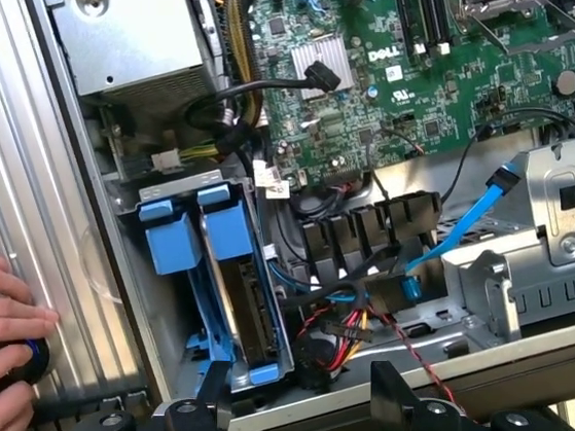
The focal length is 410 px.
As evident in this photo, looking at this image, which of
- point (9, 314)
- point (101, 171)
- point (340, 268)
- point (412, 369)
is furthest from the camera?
point (9, 314)

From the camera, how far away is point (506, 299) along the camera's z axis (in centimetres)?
22.8

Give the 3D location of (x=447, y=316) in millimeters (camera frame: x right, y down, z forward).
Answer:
(113, 71, 289)

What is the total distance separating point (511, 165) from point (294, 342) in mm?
195

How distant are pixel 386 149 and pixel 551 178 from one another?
0.12 m

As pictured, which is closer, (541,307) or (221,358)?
(221,358)

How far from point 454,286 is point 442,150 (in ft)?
0.43

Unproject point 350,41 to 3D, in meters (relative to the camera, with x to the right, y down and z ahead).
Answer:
(0.053, -0.147, 0.345)

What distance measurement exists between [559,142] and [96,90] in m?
0.30

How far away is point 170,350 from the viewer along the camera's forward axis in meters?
0.24

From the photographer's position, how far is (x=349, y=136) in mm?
355

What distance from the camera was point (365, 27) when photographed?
1.130 ft

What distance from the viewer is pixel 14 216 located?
36.3 cm

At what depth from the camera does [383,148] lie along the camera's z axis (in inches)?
14.12

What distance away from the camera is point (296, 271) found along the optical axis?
0.932ft

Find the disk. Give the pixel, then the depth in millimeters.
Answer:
[248, 311], 228 millimeters

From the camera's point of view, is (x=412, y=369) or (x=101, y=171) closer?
(x=101, y=171)

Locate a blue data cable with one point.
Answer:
(462,229)

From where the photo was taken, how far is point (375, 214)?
0.29 meters
